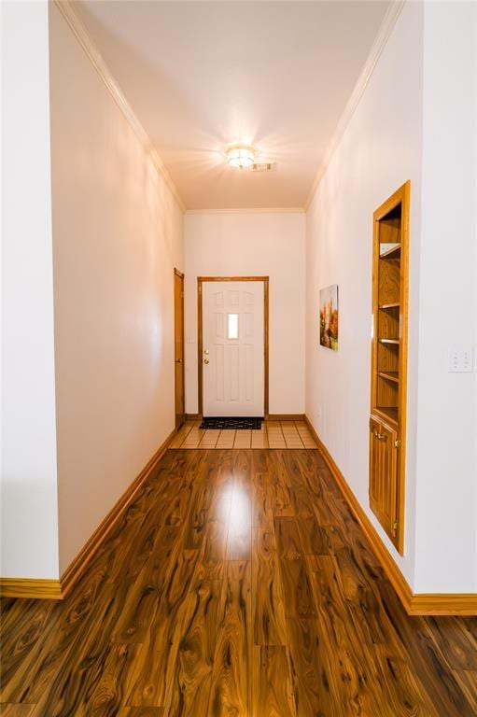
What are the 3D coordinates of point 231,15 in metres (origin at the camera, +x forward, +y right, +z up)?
(2.38, -0.04, 1.79)

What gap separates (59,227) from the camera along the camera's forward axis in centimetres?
220

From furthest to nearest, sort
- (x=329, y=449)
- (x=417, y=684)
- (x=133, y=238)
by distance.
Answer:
(x=329, y=449)
(x=133, y=238)
(x=417, y=684)

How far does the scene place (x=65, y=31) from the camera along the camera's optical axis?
7.50ft

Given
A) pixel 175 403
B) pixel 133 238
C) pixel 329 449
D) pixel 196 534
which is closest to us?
pixel 196 534

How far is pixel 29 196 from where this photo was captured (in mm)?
2100

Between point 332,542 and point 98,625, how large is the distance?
4.68ft

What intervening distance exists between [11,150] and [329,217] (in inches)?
117

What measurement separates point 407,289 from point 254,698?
5.78 feet

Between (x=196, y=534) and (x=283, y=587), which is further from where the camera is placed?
(x=196, y=534)

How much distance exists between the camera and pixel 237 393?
21.2 ft

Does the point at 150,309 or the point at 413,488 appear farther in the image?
the point at 150,309

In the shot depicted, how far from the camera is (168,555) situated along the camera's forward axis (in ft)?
8.61

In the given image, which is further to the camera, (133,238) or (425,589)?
(133,238)

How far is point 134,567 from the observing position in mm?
2500

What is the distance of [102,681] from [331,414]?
9.72ft

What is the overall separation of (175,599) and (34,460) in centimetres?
95

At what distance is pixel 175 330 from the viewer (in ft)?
18.5

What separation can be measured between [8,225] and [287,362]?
4.70m

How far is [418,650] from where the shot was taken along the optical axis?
6.08 ft

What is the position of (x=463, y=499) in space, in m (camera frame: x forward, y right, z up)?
(2.06, 1.02, -0.63)

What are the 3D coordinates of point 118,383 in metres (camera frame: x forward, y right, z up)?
(3.21, -0.85, -0.17)

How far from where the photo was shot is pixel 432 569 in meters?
2.08
